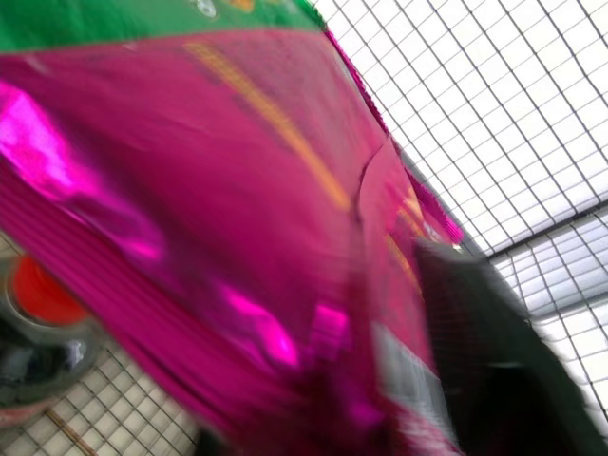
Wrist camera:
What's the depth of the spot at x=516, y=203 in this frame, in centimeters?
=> 71.5cm
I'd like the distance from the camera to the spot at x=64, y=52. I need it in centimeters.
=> 7.7cm
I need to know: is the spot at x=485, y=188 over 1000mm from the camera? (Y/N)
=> N
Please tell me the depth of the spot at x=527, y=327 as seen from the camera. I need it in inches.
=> 2.5in
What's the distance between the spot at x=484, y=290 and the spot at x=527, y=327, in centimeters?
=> 0.9cm
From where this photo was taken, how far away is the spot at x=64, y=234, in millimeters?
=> 67mm
